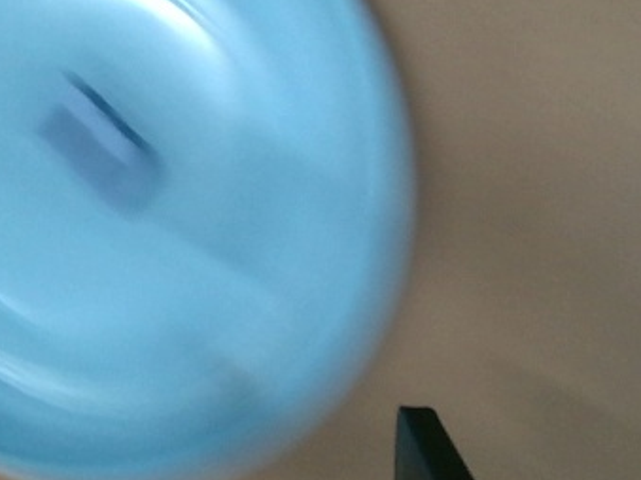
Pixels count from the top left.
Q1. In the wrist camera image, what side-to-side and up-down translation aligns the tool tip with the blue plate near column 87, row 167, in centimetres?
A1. 3.2 centimeters to the left / 5.8 centimeters up

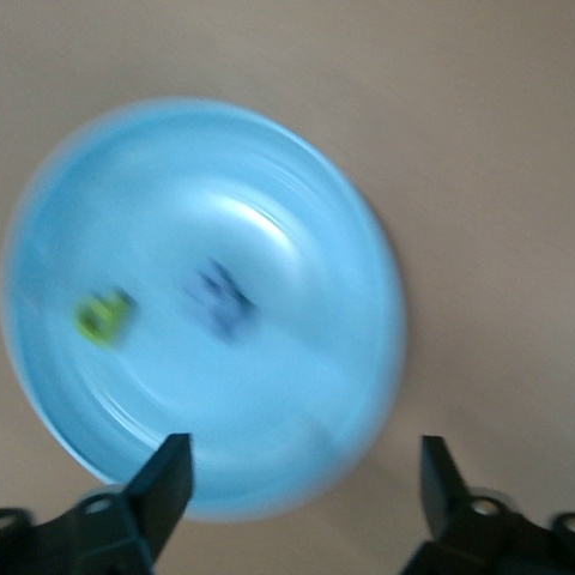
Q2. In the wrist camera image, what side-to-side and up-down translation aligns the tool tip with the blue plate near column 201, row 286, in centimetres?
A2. 5.8 centimeters to the left / 5.8 centimeters up

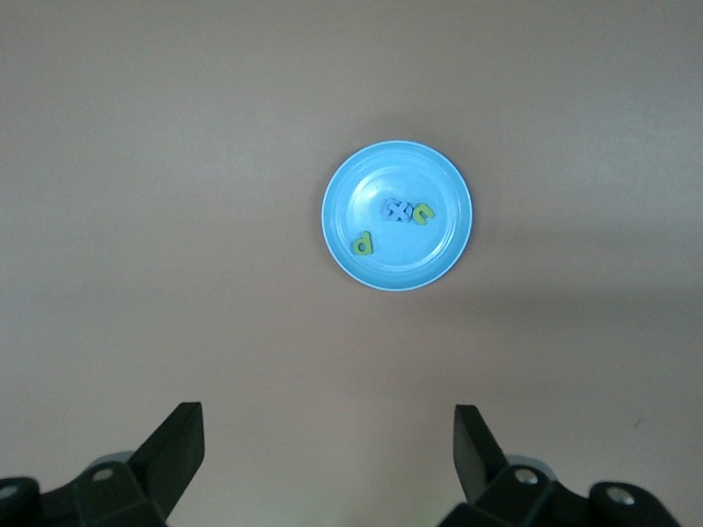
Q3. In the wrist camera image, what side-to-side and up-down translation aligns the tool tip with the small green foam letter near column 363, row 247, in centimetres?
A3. 2.1 centimeters to the right / 5.3 centimeters up

